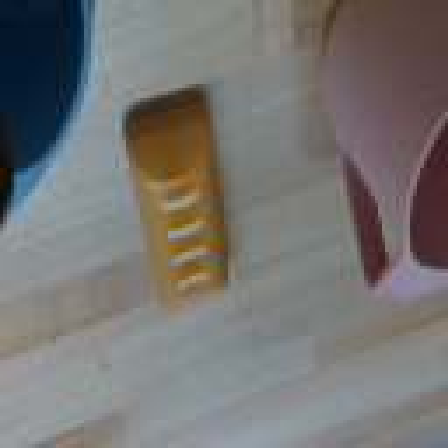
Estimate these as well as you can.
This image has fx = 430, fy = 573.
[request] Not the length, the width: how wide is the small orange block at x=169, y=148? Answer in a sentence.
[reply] Measured across, the small orange block at x=169, y=148 comes to 44mm.
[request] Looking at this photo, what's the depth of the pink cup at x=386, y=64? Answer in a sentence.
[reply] In camera coordinates, the pink cup at x=386, y=64 has a depth of 197mm.
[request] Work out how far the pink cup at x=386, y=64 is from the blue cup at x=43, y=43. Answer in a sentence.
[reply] The actual distance between the pink cup at x=386, y=64 and the blue cup at x=43, y=43 is close to 143mm.
